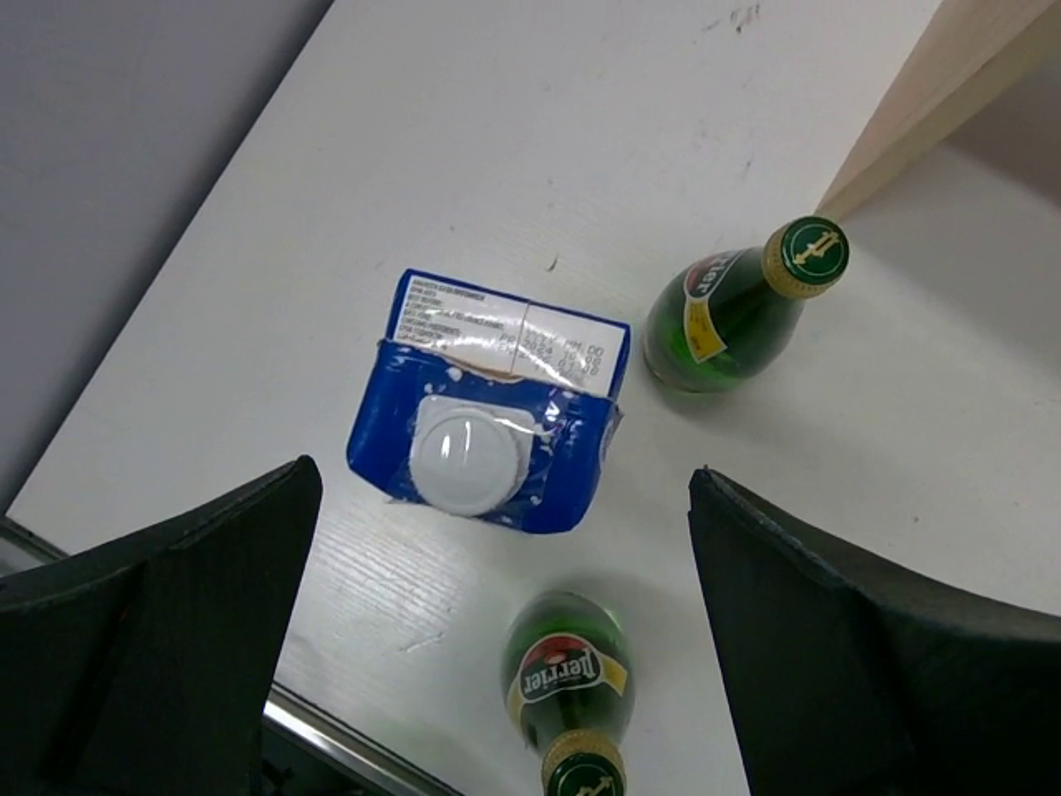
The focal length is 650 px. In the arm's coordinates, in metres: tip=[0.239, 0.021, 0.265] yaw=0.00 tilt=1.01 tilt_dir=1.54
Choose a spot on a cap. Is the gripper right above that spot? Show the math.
Cap: pixel (804, 257)
Where the gripper would land: (502, 480)
Error right in the image ≈ 0.105 m
Error up in the image ≈ 0.078 m
Image right, in the arm's axes = (cos(yaw), sin(yaw)) = (cos(0.00), sin(0.00)) = (1.000, 0.000)
Image up, in the arm's axes = (-sin(yaw), cos(yaw)) = (0.000, 1.000)
Move = error right × image right + error up × image up = 0.105 × (1.000, 0.000) + 0.078 × (0.000, 1.000) = (0.105, 0.078) m
Target = tip + move = (0.239, 0.021) + (0.105, 0.078) = (0.344, 0.099) m
Length of the move = √(0.105² + 0.078²) = 0.131 m
Lined up (within 0.02 m)? 0.131 ≥ 0.02, so no
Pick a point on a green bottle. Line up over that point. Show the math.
Green bottle: pixel (723, 319)
Where the gripper would land: (502, 480)
Error right in the image ≈ 0.096 m
Error up in the image ≈ 0.071 m
Image right, in the arm's axes = (cos(yaw), sin(yaw)) = (cos(0.00), sin(0.00)) = (1.000, 0.000)
Image up, in the arm's axes = (-sin(yaw), cos(yaw)) = (0.000, 1.000)
Move = error right × image right + error up × image up = 0.096 × (1.000, 0.000) + 0.071 × (0.000, 1.000) = (0.096, 0.071) m
Target = tip + move = (0.239, 0.021) + (0.096, 0.071) = (0.335, 0.092) m
Length of the move = √(0.096² + 0.071²) = 0.119 m
Lined up already (within 0.02 m)? 0.119 ≥ 0.02, so no
